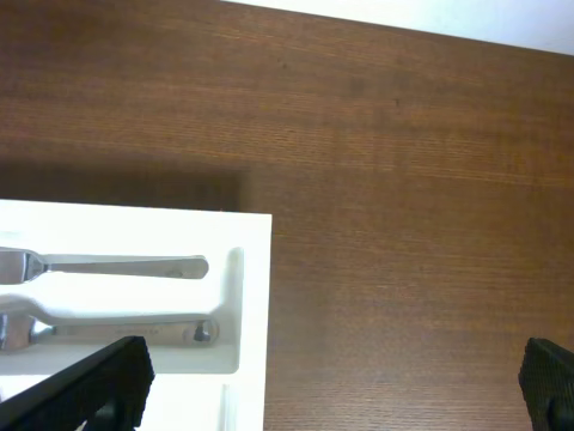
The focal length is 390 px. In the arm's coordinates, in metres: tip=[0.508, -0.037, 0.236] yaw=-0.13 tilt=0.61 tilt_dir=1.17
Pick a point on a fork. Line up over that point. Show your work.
Fork: pixel (4, 265)
Where the gripper would land: (280, 298)
Offset right in the picture ≈ -0.213 m
Offset up in the picture ≈ 0.026 m
Picture right, in the arm's axes = (cos(yaw), sin(yaw)) = (cos(-0.13), sin(-0.13)) = (0.992, -0.130)
Picture up, in the arm's axes = (-sin(yaw), cos(yaw)) = (0.130, 0.992)
Move = offset right * picture right + offset up * picture up = -0.213 * (0.992, -0.130) + 0.026 * (0.130, 0.992) = (-0.208, 0.053) m
New position = tip + move = (0.508, -0.037) + (-0.208, 0.053) = (0.300, 0.016) m
Length of the move = sqrt((-0.208)^2 + 0.053^2) = 0.215 m
Lined up to begin with (within 0.02 m)? 0.215 >= 0.02, so no
